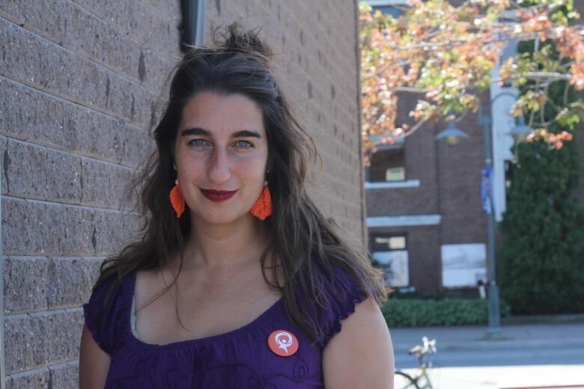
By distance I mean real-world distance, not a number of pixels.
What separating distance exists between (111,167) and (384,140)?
12750mm

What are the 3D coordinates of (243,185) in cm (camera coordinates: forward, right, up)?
(232, -11, 2)

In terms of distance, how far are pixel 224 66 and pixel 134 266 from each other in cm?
54

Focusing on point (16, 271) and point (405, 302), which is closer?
point (16, 271)

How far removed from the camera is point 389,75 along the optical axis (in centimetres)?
1523

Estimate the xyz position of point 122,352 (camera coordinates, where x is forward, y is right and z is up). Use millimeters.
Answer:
(2207, -379, -354)

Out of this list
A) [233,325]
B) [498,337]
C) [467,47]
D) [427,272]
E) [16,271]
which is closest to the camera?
[233,325]

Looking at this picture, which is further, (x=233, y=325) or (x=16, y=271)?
(x=16, y=271)

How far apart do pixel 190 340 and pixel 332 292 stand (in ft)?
1.08

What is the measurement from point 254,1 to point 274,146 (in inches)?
121

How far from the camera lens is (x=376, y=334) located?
2.15m

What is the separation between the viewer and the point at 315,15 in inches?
278

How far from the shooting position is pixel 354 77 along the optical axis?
8914 mm

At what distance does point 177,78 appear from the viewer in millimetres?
2461

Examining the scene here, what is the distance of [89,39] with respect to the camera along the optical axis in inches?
123

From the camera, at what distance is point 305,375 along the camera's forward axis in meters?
2.09

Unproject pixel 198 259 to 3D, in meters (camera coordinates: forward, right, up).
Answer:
(2.44, -0.23, -0.16)

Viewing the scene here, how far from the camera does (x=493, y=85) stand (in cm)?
2506

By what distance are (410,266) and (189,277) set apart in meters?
23.4

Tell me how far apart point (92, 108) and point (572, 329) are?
1962cm

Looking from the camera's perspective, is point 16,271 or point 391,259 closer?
point 16,271

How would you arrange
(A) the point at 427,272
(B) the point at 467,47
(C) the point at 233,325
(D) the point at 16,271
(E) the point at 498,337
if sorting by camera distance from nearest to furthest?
1. (C) the point at 233,325
2. (D) the point at 16,271
3. (B) the point at 467,47
4. (E) the point at 498,337
5. (A) the point at 427,272

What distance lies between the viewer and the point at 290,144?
241 centimetres
